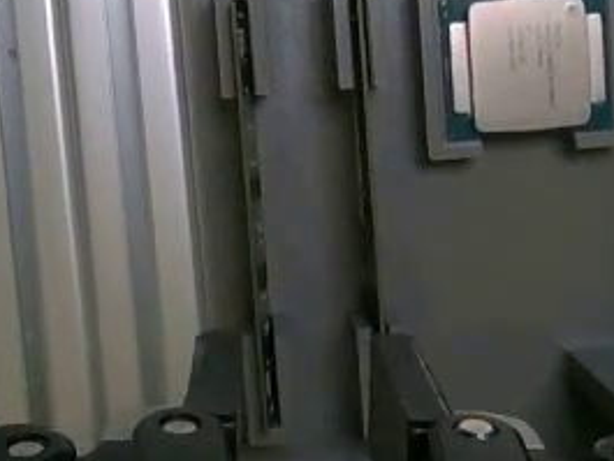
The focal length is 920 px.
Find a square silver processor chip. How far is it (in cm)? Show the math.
Location: (531, 42)
Edge pixels: (469, 67), (601, 59)
Size in the image = sqrt((601 - 469)^2 + (67 - 59)^2) = 132 px
True size ≈ 4.2 cm
Distance from the camera = focal length * true size / size in the image = 920 * 4.2 / 132 = 29.3 cm
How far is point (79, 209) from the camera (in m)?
0.319
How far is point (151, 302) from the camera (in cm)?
31.8
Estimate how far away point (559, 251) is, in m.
0.306
